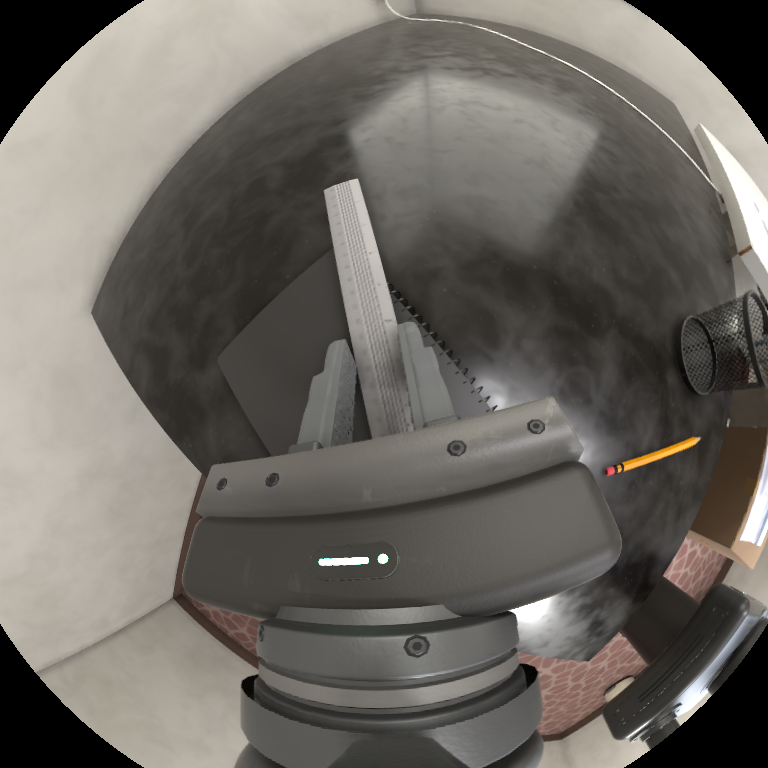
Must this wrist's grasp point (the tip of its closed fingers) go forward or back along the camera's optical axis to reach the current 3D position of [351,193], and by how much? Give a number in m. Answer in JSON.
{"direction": "forward", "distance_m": 0.020}

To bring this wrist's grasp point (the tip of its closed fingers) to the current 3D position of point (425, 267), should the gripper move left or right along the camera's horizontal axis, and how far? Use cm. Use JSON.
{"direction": "right", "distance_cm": 3.7}

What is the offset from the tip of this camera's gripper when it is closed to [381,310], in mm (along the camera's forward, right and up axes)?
(7, 3, 23)

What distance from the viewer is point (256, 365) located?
203mm

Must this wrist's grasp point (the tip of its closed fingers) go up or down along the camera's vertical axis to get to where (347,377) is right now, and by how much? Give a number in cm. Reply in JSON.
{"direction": "down", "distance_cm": 1.8}

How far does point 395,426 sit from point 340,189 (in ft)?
0.601

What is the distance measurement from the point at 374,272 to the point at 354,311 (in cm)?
2.9

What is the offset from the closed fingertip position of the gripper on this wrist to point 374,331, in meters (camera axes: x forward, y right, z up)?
(0.006, -0.001, 0.010)

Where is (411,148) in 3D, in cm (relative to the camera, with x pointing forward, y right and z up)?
(21.4, 2.9, 25.1)

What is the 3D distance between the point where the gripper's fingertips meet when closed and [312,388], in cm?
4.9

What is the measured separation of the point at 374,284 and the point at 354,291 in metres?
0.013

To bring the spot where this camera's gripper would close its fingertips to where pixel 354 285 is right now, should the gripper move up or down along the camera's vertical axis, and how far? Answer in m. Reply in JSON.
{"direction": "up", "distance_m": 0.041}

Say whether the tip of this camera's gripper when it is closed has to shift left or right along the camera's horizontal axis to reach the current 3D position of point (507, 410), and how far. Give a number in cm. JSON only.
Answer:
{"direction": "right", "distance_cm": 3.7}

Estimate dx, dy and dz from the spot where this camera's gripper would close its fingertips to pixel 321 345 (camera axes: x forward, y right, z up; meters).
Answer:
(0.042, -0.041, 0.007)

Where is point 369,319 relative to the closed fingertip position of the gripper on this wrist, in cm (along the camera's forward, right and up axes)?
(0.8, -0.4, 1.7)

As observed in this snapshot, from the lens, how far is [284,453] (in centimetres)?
19.3

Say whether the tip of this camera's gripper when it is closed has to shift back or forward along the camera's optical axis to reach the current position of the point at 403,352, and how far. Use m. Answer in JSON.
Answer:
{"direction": "back", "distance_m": 0.031}

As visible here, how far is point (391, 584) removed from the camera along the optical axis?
41mm

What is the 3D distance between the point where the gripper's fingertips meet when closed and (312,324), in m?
0.071

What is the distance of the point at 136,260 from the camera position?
27.9 cm
